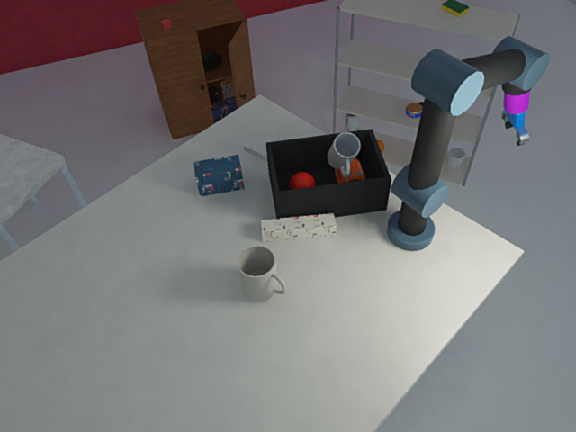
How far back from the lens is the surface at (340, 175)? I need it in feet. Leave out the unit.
5
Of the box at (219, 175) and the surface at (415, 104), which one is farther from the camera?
surface at (415, 104)
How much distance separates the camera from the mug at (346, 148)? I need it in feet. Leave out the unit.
5
